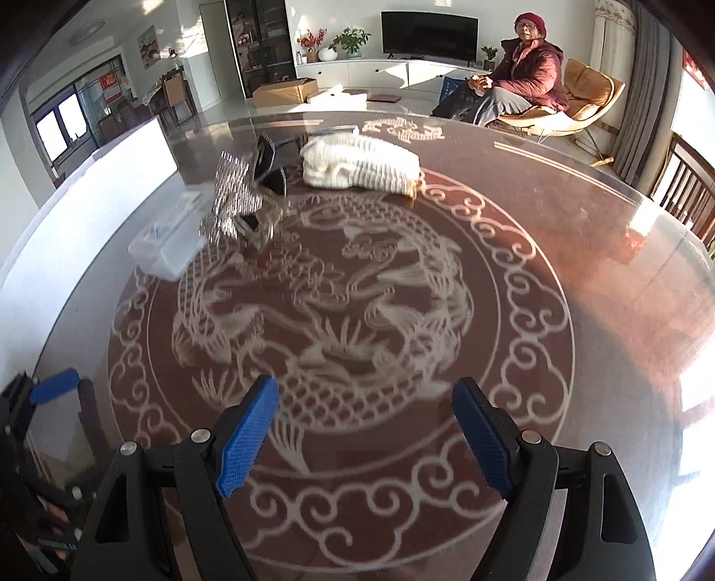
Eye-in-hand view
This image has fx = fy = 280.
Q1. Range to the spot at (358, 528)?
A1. approx. 10 cm

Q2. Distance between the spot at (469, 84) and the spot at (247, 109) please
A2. approx. 266 cm

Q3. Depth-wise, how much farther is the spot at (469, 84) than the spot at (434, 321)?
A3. approx. 98 cm

